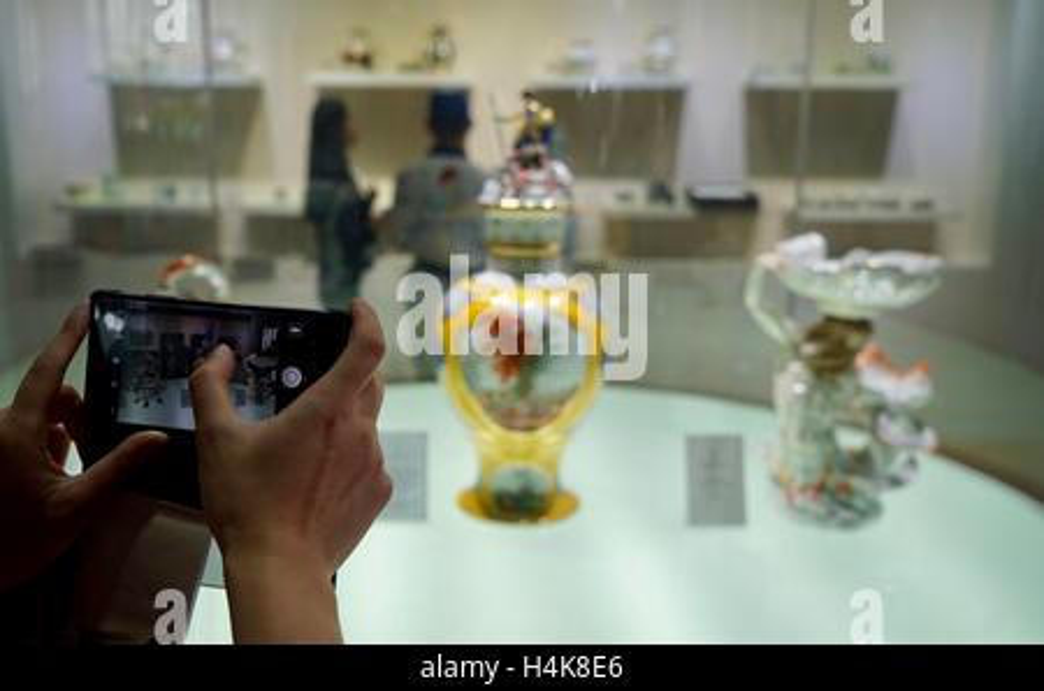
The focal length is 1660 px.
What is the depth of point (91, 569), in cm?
92.3
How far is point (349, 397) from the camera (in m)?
0.85
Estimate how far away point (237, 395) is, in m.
0.88
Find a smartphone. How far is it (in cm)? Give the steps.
Pixel: (168, 362)
Edge pixels: (87, 406), (349, 323)
Span in pixels = sqrt((349 - 87)^2 + (406 - 323)^2) = 275 px
True span ≈ 15.0 cm
Distance from the camera = focal length * true span / span in pixels = 1660 * 15.0 / 275 = 90.5 cm
